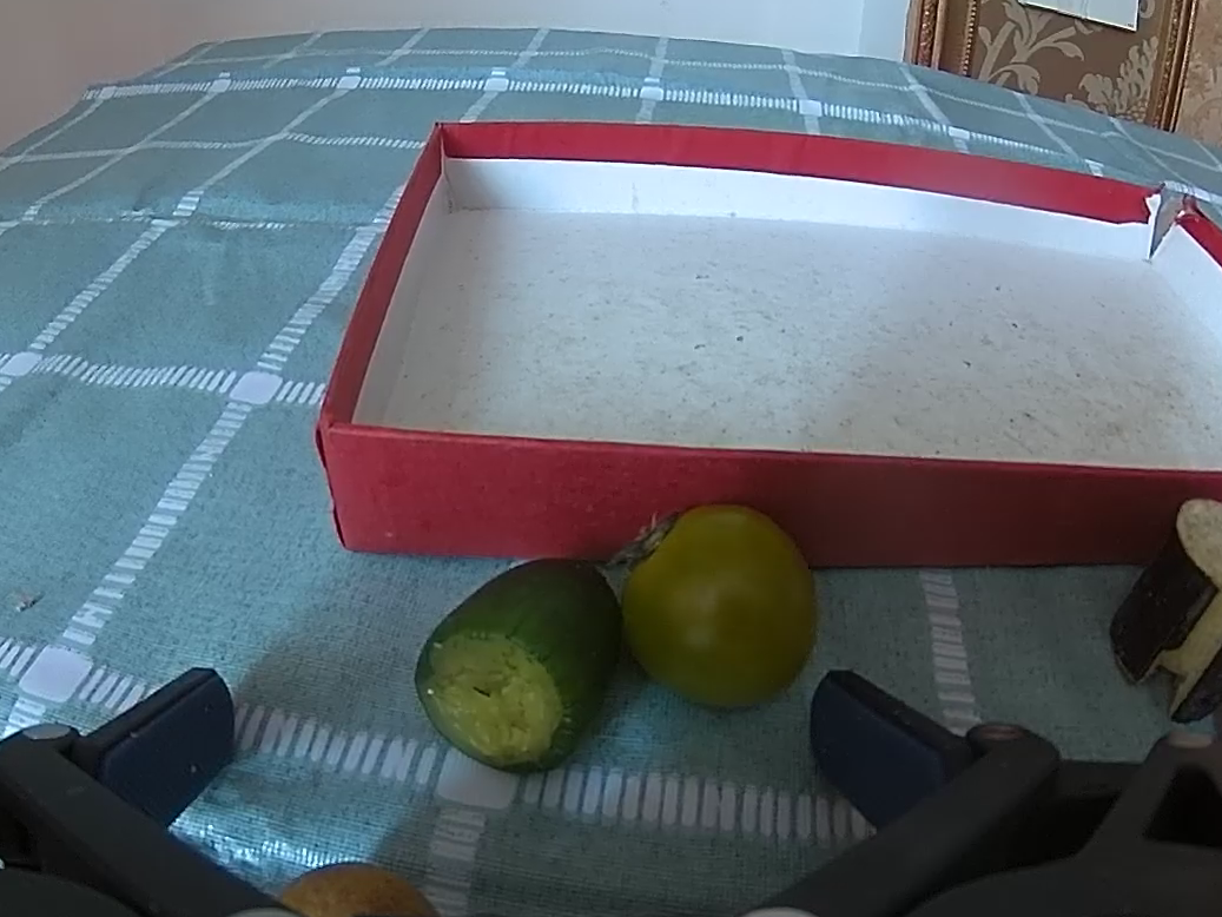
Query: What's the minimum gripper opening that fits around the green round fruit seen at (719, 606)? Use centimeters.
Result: My estimate is 3.3 centimeters.
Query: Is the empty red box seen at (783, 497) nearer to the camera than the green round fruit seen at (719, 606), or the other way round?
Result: The green round fruit, by the look of it.
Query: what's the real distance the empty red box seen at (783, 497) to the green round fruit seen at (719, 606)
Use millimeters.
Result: My estimate is 33 millimeters.
